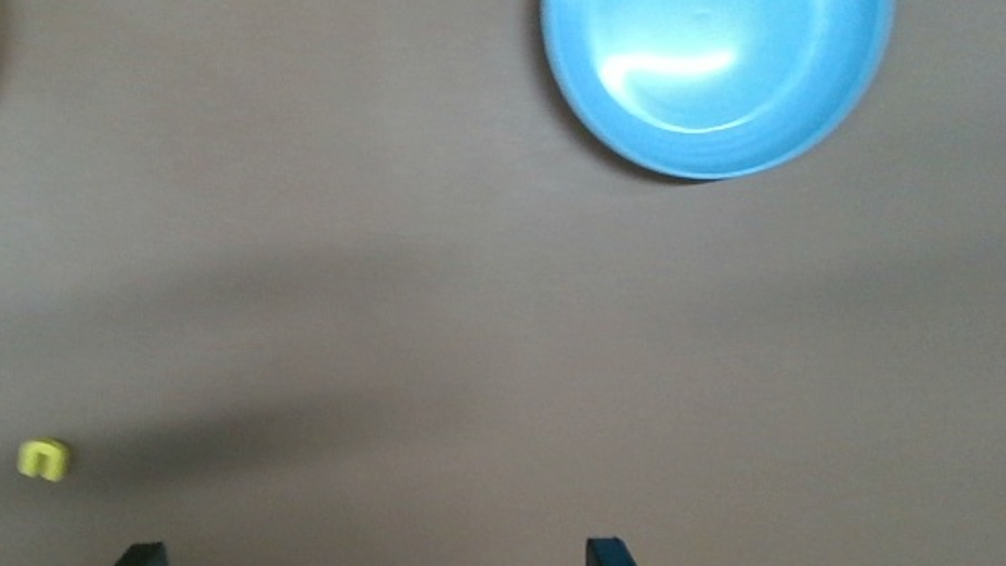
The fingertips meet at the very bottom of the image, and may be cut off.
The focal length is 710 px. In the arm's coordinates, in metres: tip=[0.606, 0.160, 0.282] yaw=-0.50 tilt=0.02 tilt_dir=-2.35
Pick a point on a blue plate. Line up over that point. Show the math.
Blue plate: at (716, 6)
Going straight down, the gripper lands at: (406, 328)
Gap right in the image ~ 0.187 m
Gap up in the image ~ 0.193 m
Image right, in the arm's axes = (cos(yaw), sin(yaw)) = (cos(-0.50), sin(-0.50)) = (0.878, -0.479)
Image up, in the arm's axes = (-sin(yaw), cos(yaw)) = (0.479, 0.878)
Move = gap right * image right + gap up * image up = 0.187 * (0.878, -0.479) + 0.193 * (0.479, 0.878) = (0.257, 0.080) m
Goal = tip + move = (0.606, 0.160) + (0.257, 0.080) = (0.863, 0.240) m
Length of the move = sqrt(0.257**2 + 0.080**2) = 0.269 m
Lined up before moving (within 0.02 m)? 0.269 >= 0.02, so no
